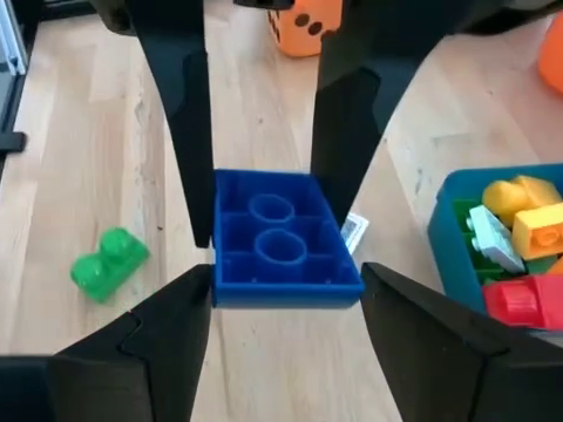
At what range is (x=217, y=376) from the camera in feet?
0.966

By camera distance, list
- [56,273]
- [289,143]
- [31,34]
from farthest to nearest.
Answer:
[31,34], [289,143], [56,273]

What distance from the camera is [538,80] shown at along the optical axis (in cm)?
44.9

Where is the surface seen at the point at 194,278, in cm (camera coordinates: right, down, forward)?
(-2.2, 1.7, 9.2)

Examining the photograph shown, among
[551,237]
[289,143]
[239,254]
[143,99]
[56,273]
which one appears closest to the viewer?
[239,254]

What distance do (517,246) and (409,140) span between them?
155 millimetres

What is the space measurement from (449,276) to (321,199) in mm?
247

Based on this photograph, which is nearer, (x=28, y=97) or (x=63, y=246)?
(x=63, y=246)

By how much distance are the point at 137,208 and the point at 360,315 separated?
0.233 m

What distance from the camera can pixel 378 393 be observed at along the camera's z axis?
290mm

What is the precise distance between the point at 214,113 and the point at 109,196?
149mm

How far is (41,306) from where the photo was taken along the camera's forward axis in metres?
0.320

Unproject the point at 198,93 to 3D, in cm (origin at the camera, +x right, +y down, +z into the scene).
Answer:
(-2.0, -2.9, 9.1)

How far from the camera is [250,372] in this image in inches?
11.68

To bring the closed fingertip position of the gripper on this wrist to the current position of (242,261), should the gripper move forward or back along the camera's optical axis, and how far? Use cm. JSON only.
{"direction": "back", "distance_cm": 2.1}

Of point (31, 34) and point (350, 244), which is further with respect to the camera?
point (31, 34)

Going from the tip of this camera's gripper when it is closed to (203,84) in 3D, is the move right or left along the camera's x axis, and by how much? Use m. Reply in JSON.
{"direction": "left", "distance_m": 0.020}

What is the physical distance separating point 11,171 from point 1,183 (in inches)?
0.65

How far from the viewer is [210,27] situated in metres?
0.505

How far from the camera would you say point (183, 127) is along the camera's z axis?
0.094 metres

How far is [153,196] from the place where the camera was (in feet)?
1.233

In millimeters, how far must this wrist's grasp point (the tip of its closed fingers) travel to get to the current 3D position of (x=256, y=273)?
23

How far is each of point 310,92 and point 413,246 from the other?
21.2cm

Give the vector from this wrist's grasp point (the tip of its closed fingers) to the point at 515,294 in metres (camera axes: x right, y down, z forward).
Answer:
(0.139, 0.031, 0.128)

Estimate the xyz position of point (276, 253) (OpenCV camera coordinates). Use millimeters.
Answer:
(-2, 11, 95)

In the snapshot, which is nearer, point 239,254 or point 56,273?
point 239,254

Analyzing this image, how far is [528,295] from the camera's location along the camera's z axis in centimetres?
23.5
